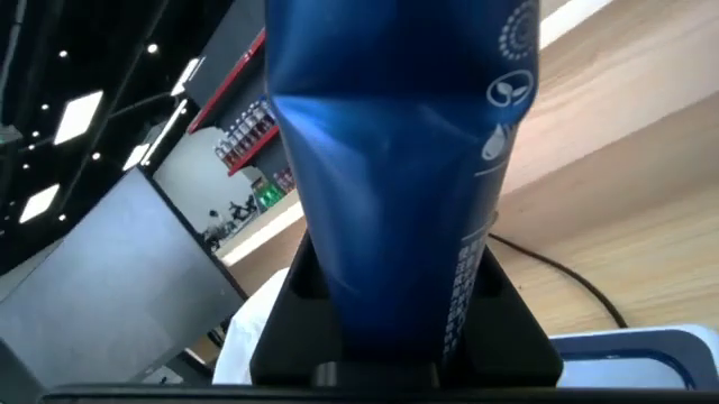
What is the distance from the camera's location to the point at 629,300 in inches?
10.87

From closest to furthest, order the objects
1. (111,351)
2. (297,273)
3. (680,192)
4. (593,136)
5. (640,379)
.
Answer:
(297,273) → (640,379) → (680,192) → (593,136) → (111,351)

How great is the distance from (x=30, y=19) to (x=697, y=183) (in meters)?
3.566

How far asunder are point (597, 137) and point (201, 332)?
657 mm

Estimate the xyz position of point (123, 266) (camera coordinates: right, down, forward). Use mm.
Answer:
(-396, 110, 619)

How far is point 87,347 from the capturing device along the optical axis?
0.674 metres

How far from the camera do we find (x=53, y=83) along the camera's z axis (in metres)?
2.953

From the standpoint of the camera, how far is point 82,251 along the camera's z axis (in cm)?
62.0

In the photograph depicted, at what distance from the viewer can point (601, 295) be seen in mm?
290

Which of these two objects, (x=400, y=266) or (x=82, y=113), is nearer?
(x=400, y=266)

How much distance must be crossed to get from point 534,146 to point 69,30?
138.36 inches

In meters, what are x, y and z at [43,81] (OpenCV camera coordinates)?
(-2.461, -0.932, 2.881)

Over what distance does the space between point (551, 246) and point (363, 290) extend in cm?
37.6

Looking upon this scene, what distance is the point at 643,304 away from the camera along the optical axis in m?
0.267

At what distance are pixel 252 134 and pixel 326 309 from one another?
2.345 meters

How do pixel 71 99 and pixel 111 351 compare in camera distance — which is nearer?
pixel 111 351

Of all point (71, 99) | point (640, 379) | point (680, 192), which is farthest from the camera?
point (71, 99)

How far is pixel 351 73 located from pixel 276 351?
0.053 meters

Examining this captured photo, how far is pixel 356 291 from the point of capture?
62 millimetres

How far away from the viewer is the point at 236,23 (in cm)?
212.7

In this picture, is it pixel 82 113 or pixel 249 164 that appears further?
pixel 82 113

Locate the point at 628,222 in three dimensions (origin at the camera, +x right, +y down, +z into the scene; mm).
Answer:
(240, 20, 331)

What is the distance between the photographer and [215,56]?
7.430 ft
